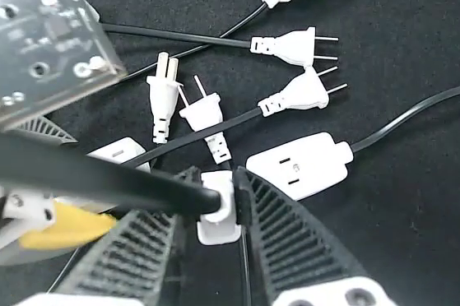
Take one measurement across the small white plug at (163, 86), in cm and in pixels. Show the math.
Real span ≈ 4.7 cm
Opposite edges: (160, 53), (168, 131)
Span in the image = √((168 - 160)² + (131 - 53)²) = 78 px
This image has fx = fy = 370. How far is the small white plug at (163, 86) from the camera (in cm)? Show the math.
Depth = focal length · real span / span in the image = 370 · 4.7 / 78 = 22.3 cm
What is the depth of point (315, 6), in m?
0.24
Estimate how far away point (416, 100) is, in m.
0.22
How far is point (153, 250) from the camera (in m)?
0.09
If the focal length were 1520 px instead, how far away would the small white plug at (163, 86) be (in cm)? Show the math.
Depth = focal length · real span / span in the image = 1520 · 4.7 / 78 = 91.6 cm
